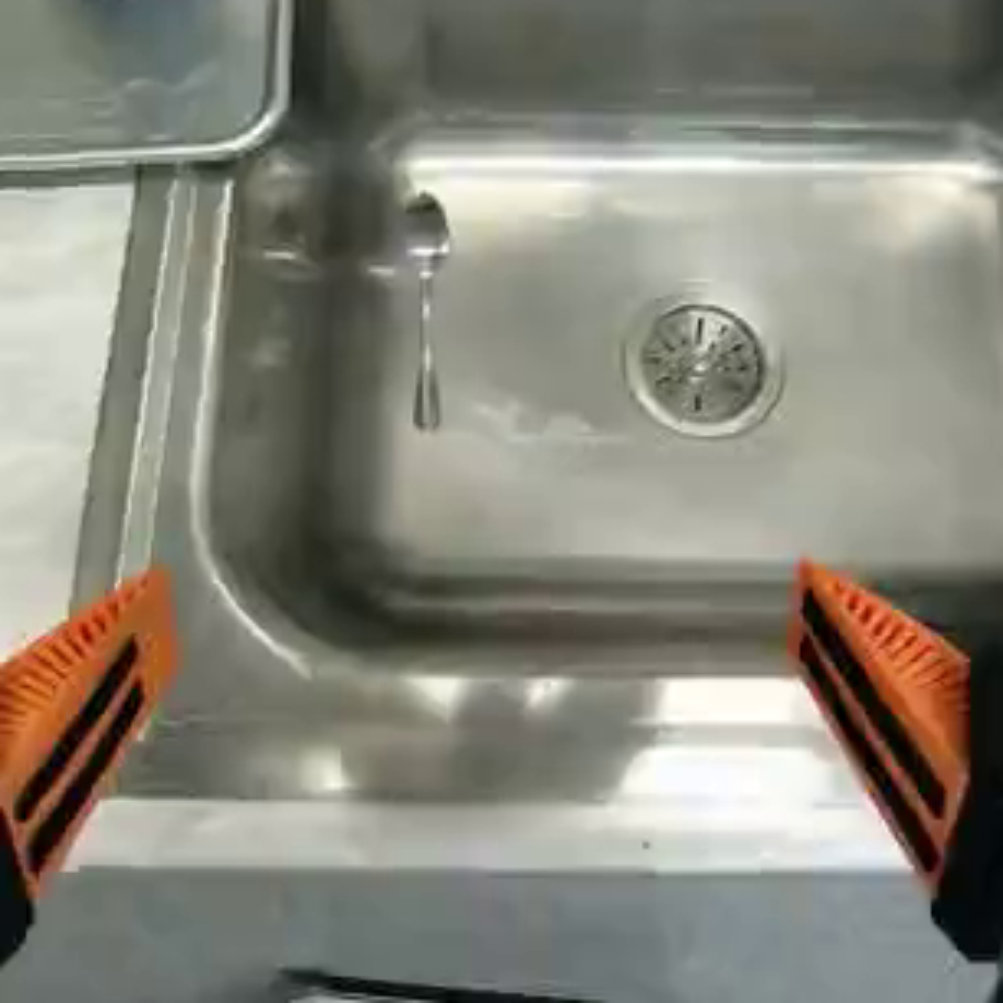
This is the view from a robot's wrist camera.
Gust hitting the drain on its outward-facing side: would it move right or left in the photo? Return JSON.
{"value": "left"}
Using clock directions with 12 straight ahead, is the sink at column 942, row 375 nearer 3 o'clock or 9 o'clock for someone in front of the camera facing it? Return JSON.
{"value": "9 o'clock"}
